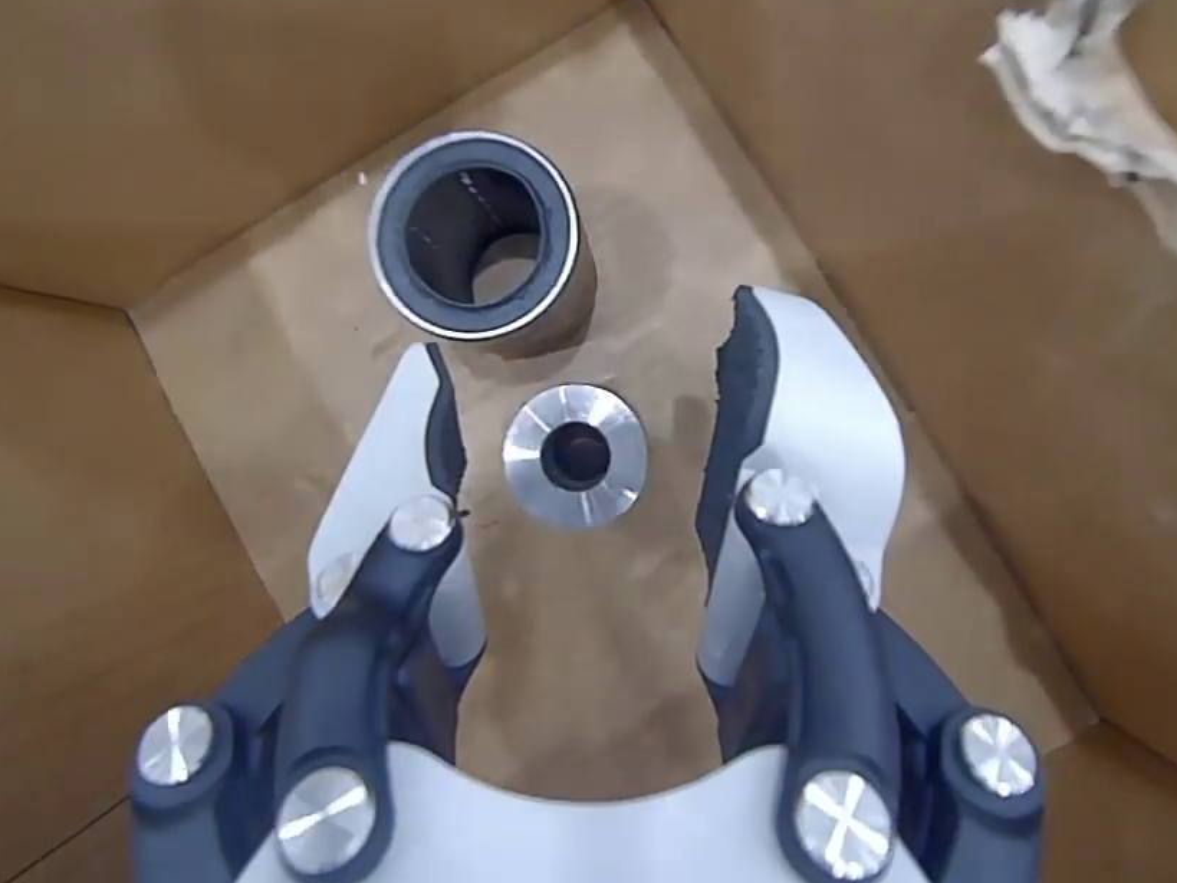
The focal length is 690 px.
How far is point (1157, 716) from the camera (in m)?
0.167
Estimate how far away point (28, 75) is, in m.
0.138
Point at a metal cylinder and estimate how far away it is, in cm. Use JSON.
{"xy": [470, 210], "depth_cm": 19.2}
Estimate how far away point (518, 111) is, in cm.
23.7
